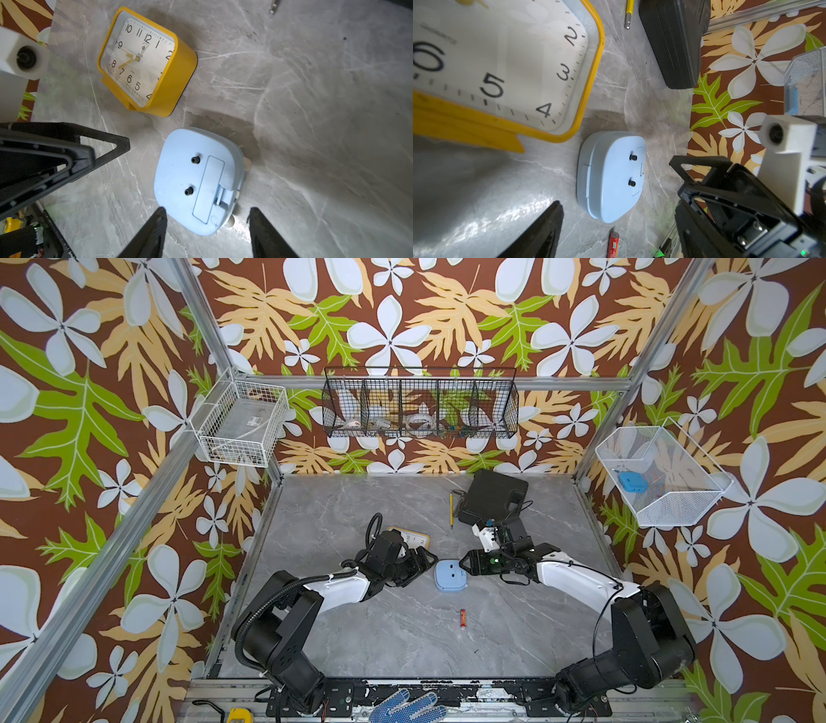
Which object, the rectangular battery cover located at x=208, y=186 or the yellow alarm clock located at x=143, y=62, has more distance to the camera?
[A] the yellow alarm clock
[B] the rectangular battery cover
[A]
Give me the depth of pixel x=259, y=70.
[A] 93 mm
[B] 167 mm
[B]
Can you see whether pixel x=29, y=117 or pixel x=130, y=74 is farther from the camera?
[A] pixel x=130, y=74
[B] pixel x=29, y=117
[B]
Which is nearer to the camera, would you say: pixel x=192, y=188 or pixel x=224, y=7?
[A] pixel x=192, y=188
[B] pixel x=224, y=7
[A]
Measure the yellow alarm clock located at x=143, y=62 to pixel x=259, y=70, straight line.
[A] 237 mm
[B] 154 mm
[B]
